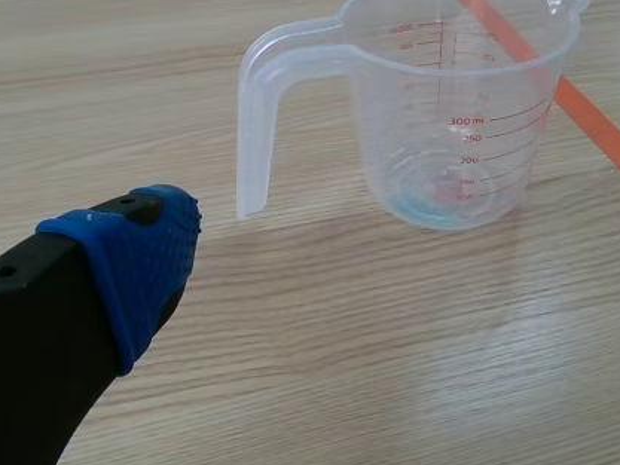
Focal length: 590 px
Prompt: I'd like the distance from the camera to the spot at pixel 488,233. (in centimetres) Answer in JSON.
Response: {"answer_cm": 25.6}

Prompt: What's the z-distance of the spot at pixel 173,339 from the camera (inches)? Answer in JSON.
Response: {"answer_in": 9.1}

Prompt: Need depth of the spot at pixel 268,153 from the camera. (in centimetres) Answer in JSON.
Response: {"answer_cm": 25.4}

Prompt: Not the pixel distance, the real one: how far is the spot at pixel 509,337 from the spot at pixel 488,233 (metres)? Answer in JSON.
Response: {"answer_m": 0.057}

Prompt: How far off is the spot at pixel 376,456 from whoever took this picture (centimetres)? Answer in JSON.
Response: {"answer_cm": 18.8}

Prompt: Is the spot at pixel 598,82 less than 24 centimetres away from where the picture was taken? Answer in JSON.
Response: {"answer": false}

